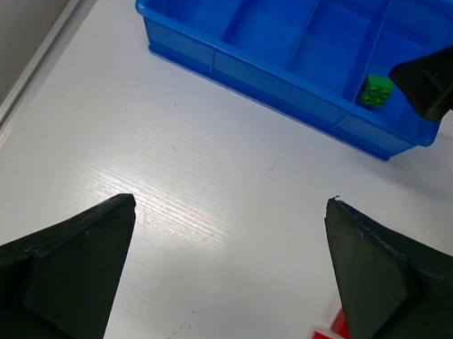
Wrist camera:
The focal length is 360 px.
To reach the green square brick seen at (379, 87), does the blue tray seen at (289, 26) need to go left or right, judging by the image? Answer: right
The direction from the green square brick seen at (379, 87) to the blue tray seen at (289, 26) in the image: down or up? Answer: up
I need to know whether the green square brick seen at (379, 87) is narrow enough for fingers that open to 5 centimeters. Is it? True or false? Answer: true
